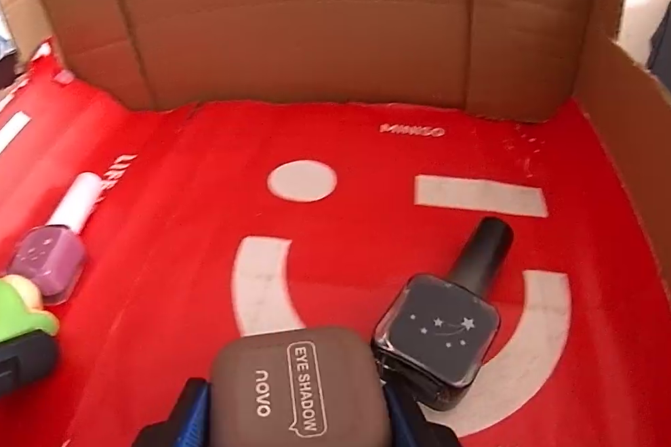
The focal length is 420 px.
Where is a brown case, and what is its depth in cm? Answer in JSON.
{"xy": [299, 413], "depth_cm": 10.2}
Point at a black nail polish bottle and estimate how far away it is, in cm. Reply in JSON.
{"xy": [435, 337], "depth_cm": 11.8}
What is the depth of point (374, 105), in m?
0.230
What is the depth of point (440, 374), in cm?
11.1
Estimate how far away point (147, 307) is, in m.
0.158
